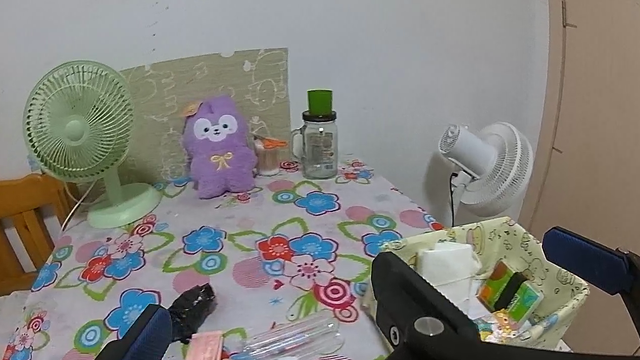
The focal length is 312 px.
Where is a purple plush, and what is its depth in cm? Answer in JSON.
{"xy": [220, 149], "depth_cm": 60.1}
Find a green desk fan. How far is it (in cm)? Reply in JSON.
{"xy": [84, 140], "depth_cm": 40.9}
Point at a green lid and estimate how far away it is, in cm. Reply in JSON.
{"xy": [320, 102], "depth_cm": 60.0}
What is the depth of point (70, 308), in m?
0.350
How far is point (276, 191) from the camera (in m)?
0.631
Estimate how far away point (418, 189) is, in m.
0.959
